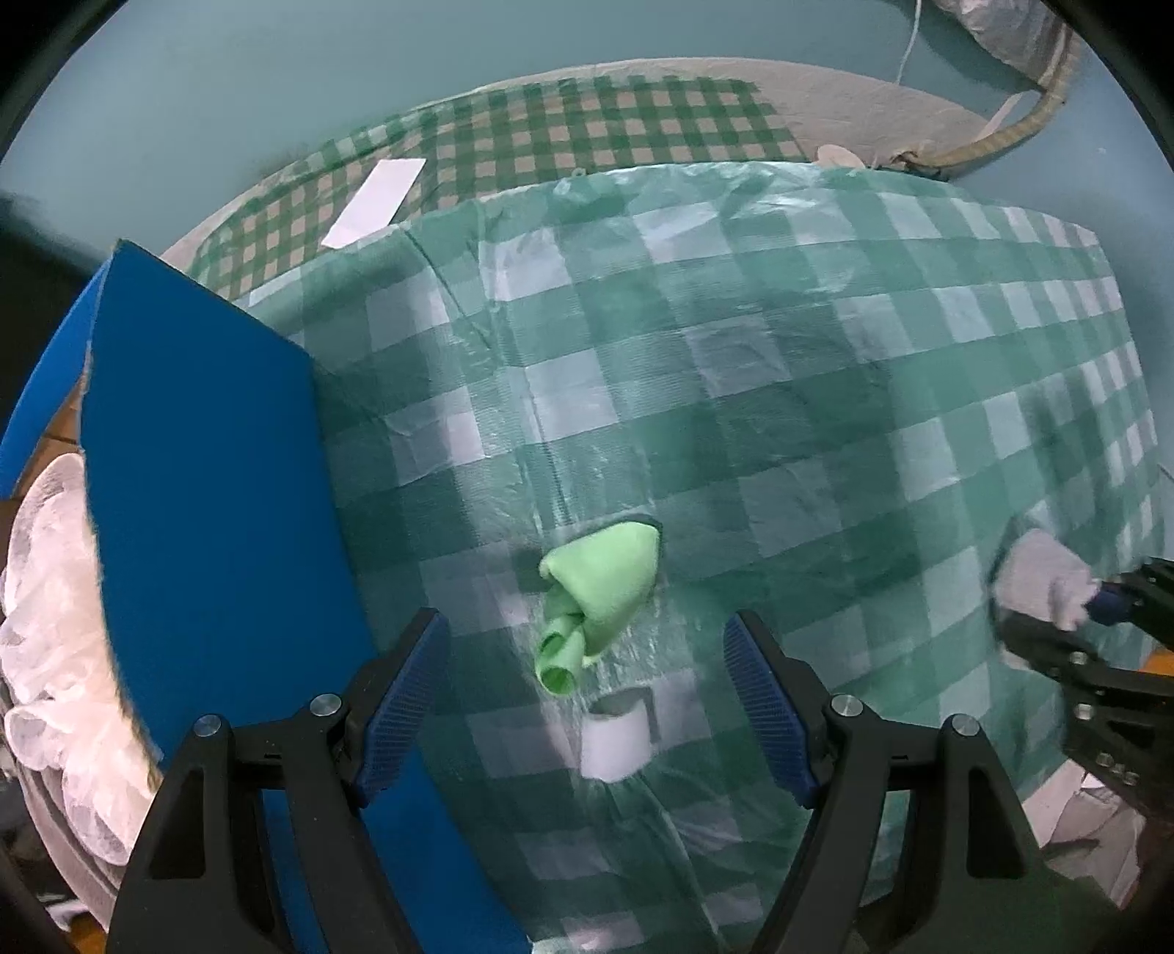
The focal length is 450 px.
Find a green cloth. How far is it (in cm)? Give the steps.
Pixel: (605, 571)
Edges: (542, 560), (624, 627)
Span in the image = √((624 - 542)² + (627 - 560)²) = 106 px
Actual span ≈ 3.1 cm
Depth = focal length · actual span / span in the image = 450 · 3.1 / 106 = 13.2 cm
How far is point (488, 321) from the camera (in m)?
0.16
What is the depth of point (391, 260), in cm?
16.7
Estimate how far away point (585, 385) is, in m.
0.16
